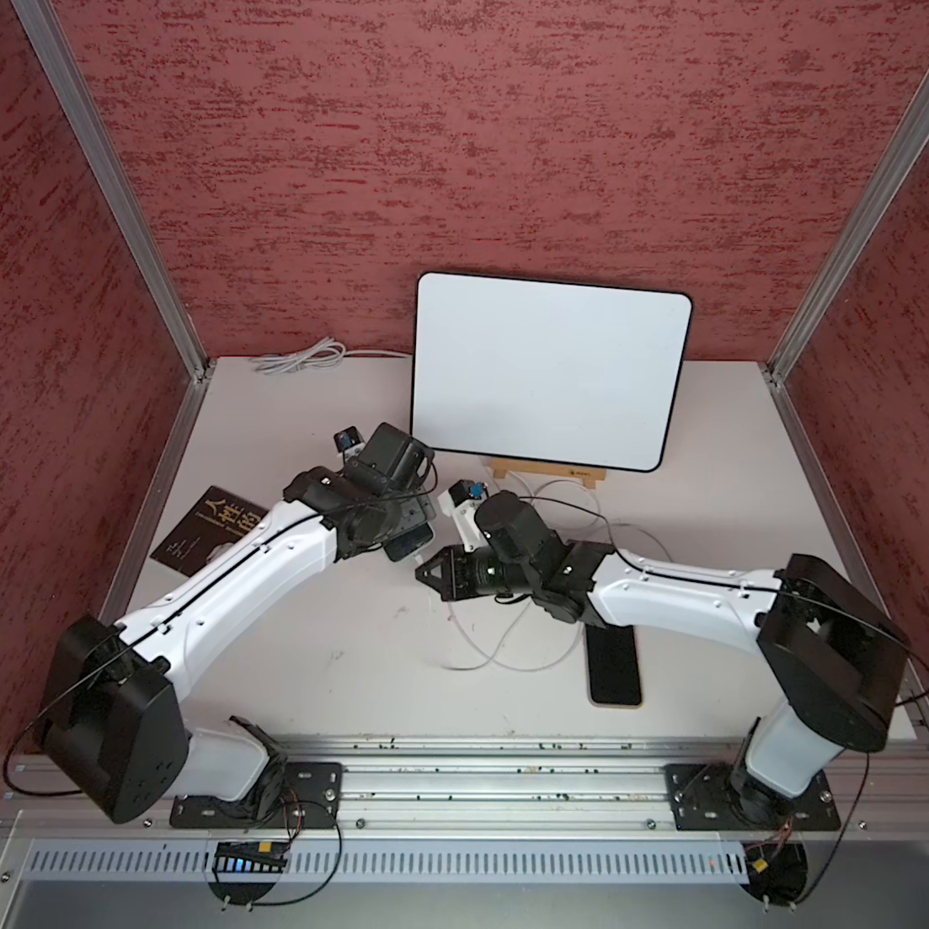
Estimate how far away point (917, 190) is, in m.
0.91
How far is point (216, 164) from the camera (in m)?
0.95
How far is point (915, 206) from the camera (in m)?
0.91
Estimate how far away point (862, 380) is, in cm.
102.8
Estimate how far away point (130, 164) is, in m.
0.95
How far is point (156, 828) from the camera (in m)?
0.73
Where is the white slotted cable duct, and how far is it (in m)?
(50, 861), 0.710 m
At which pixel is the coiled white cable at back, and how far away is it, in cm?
(269, 364), 119.3 cm
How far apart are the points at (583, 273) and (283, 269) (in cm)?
54.0
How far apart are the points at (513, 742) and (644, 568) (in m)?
0.38
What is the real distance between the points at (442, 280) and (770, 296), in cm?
64.5
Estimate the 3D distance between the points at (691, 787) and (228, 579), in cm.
62.2
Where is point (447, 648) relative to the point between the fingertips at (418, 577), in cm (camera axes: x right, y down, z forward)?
3.8, 11.6, 5.3
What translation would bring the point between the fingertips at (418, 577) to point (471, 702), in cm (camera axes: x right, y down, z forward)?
7.2, 17.2, 0.7
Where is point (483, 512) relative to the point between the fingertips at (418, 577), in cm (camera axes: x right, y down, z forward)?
8.3, -10.8, -13.5
